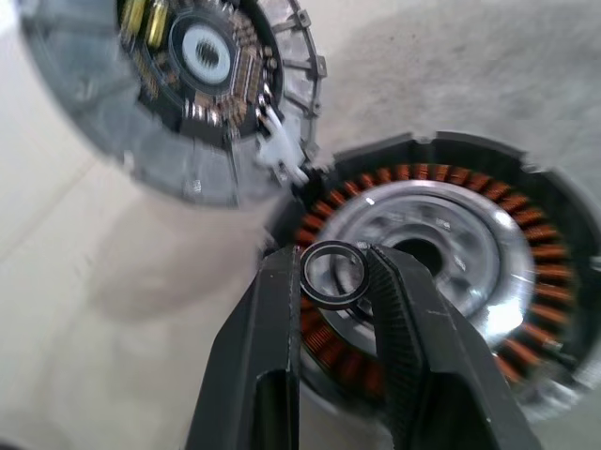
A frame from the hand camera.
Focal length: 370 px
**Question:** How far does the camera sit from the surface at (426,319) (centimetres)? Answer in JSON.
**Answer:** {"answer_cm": 6.7}

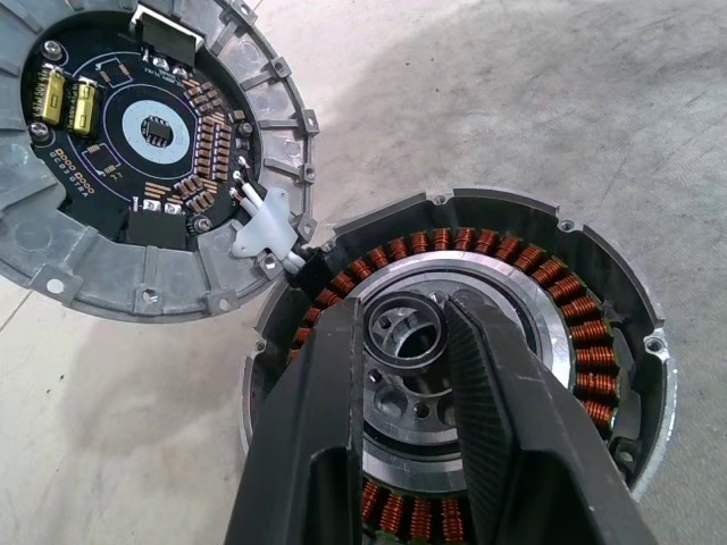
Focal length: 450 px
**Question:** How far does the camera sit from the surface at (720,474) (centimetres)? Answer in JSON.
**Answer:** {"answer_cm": 8.6}

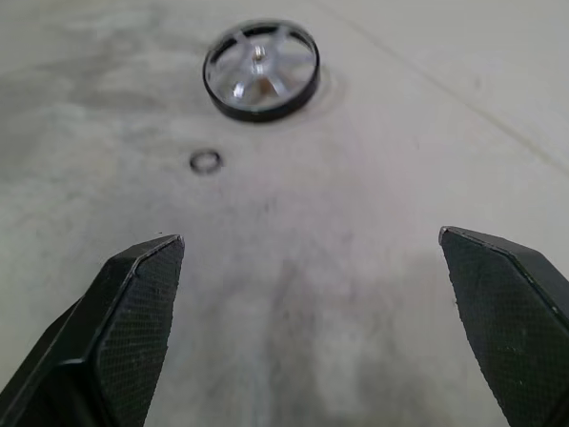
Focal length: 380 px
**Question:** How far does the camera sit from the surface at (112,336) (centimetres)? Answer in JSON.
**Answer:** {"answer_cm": 6.2}

